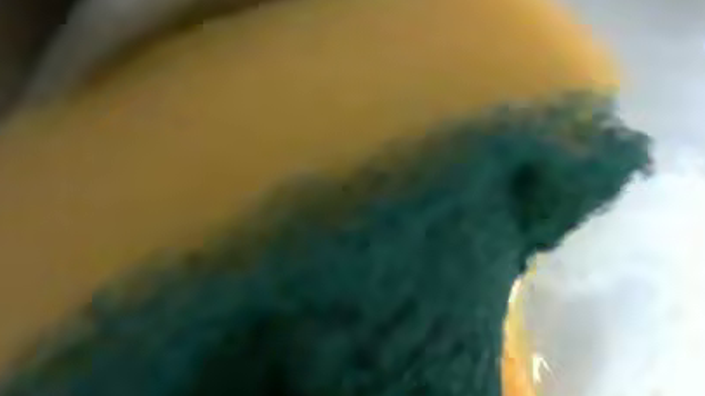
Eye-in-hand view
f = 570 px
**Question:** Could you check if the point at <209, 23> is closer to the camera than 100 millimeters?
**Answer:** yes

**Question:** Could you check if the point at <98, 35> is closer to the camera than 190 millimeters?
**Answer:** yes

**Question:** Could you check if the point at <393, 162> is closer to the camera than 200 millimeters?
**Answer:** yes

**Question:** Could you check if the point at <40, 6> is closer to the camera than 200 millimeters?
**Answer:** yes

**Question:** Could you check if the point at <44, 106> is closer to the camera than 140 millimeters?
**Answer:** yes

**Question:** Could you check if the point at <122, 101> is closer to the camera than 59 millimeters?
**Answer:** no

